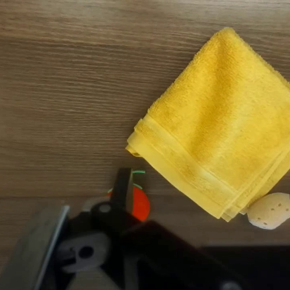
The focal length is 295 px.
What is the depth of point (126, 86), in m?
0.340
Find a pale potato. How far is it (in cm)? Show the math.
Location: (272, 210)
Endpoints: (262, 197), (280, 224)
Size in pixels = √((280 − 262)² + (224 − 197)²) = 32 px
Actual size ≈ 4.1 cm
Depth = focal length × actual size ÷ size in pixels = 295 × 4.1 ÷ 32 = 37.8 cm
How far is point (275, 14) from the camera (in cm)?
32.7
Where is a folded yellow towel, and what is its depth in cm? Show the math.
Location: (228, 124)
Endpoints: (173, 186), (279, 73)
Size in pixels = √((279 − 173)² + (186 − 73)²) = 155 px
Actual size ≈ 17.6 cm
Depth = focal length × actual size ÷ size in pixels = 295 × 17.6 ÷ 155 = 33.5 cm
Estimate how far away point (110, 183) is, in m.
0.374
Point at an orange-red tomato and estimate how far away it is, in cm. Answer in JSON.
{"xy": [140, 205], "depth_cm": 37.2}
